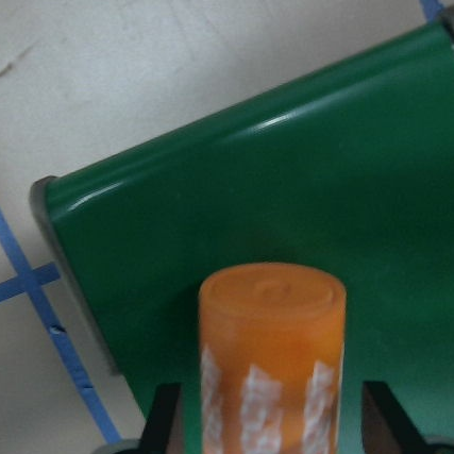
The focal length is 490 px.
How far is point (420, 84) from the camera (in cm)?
15.4
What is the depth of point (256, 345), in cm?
13.4
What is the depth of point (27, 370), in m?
0.290
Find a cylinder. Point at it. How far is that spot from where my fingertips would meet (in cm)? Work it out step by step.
Where the fingertips would meet: at (269, 408), depth ~ 16.0 cm
Cylinder: at (272, 317), depth ~ 13.3 cm
Ahead = object depth - fingertip depth = 13.3 - 16.0 = -2.7 cm
Right of the fingertips ~ -0.1 cm
Down from the fingertips ~ -3.4 cm
Straight-line distance = sqrt(ahead**2 + right**2 + down**2) = sqrt((-2.7)**2 + (-0.1)**2 + (-3.4)**2) = 4.3 cm
